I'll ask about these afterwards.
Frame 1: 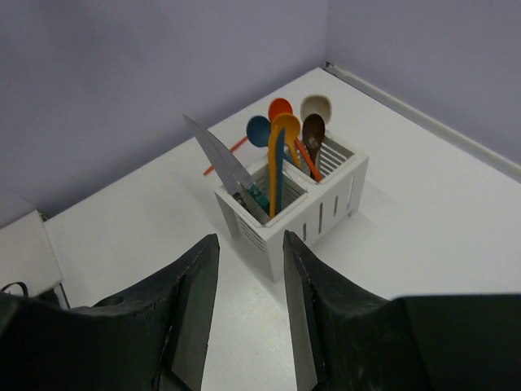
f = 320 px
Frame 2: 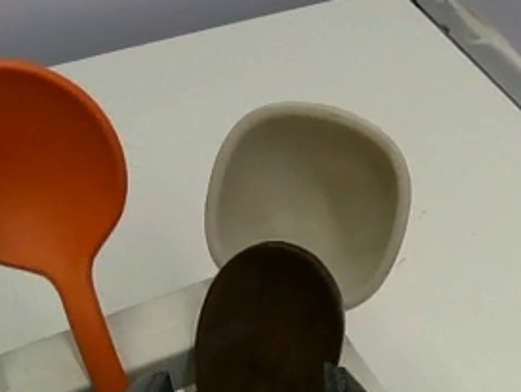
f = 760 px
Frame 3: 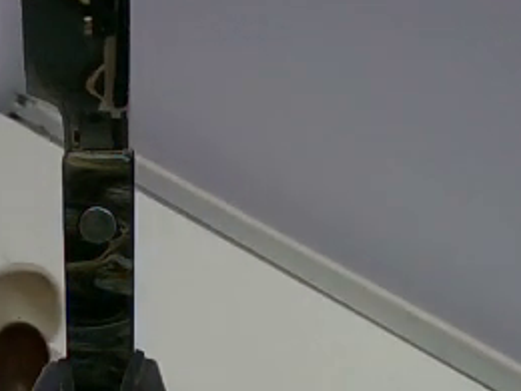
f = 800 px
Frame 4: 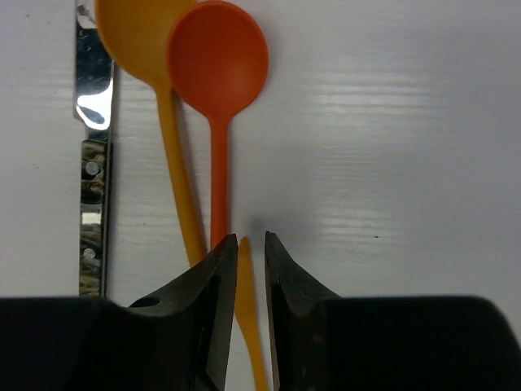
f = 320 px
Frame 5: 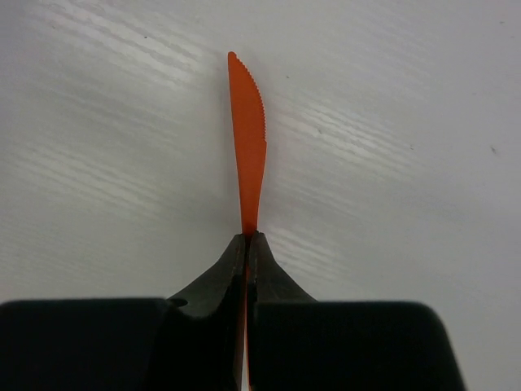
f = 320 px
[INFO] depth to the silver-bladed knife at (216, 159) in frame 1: 40.7 centimeters
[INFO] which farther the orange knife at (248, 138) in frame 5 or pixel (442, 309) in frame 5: Pixel (442, 309) in frame 5
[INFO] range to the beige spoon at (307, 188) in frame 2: 17.5 centimeters
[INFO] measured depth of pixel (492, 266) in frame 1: 45.6 centimeters
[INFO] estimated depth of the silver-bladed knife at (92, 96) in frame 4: 15.0 centimeters
